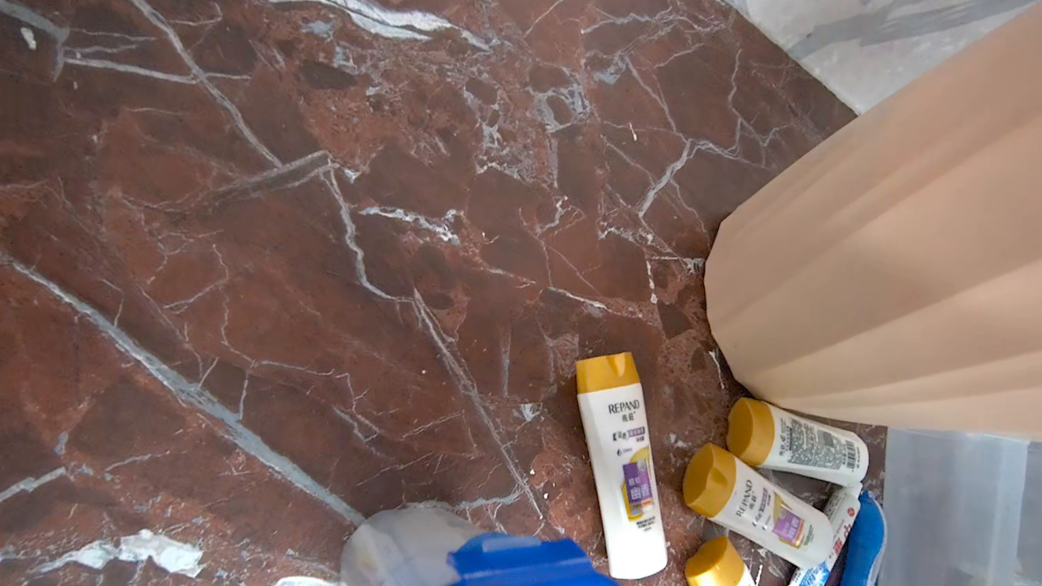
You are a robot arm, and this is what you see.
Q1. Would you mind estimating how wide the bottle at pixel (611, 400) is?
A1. 3.5cm

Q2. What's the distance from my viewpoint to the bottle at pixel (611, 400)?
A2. 26.5cm

